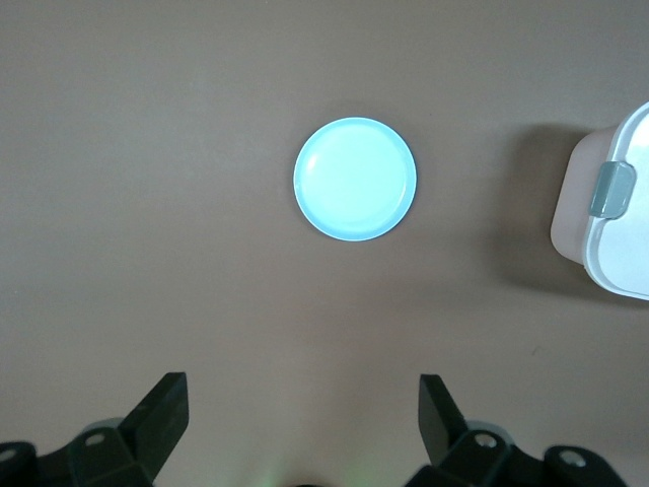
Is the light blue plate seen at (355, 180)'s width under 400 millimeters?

yes

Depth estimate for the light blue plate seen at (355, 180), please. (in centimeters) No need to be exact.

about 61 centimeters

